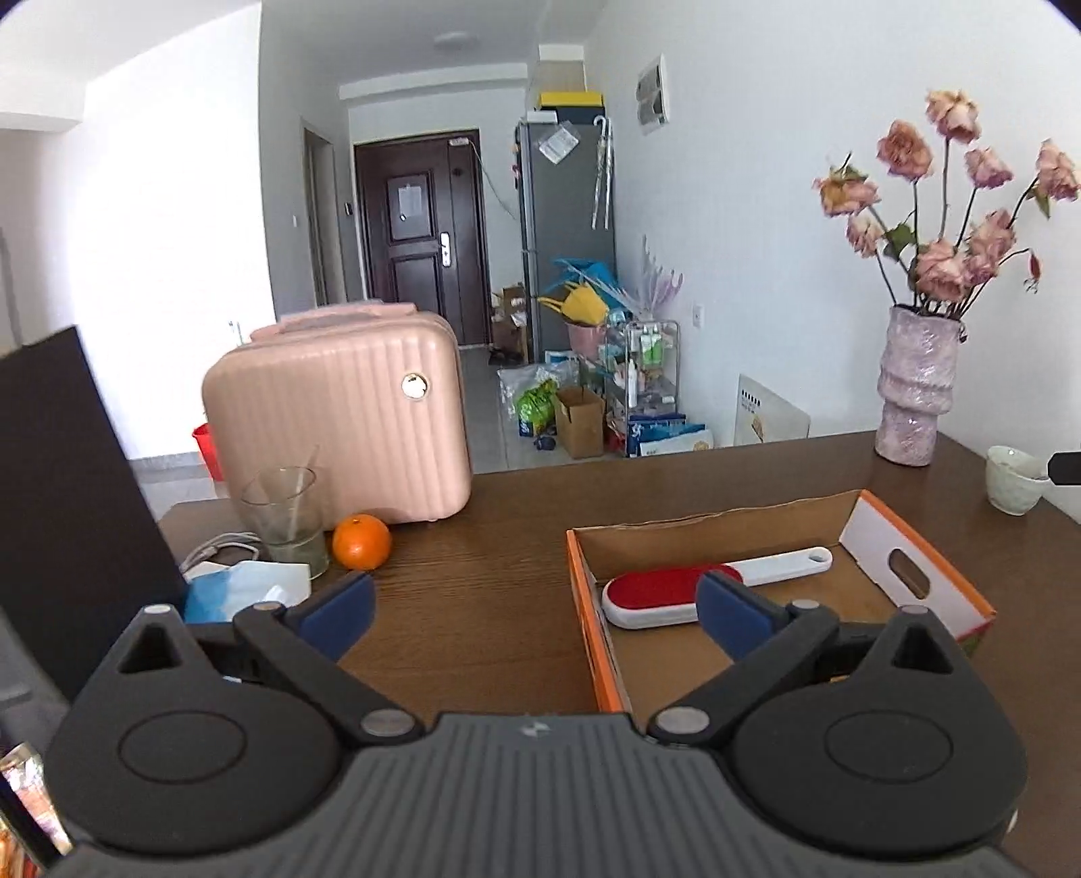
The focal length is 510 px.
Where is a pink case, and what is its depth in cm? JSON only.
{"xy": [365, 392], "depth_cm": 50.3}
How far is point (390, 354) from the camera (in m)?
0.49
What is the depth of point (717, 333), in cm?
178.1
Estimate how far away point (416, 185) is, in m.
4.14
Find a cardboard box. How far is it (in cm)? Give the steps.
Location: (580, 410)
Opposite edges: (556, 424), (602, 421)
Size in pixels = sqrt((602 - 556)^2 + (424 - 421)^2) = 46 px
Real size: about 23.5 cm
Distance from the camera = focal length * real size / size in pixels = 510 * 23.5 / 46 = 260.5 cm
